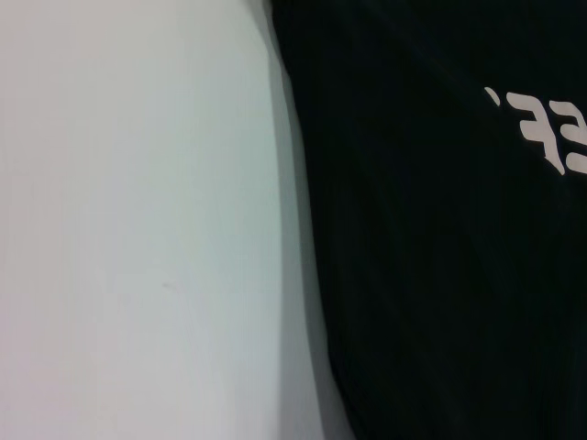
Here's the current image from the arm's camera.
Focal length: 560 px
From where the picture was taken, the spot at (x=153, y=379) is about seventeen centimetres away.
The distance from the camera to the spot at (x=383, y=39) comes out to twenty-eight centimetres.
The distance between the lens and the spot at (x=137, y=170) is twenty centimetres.
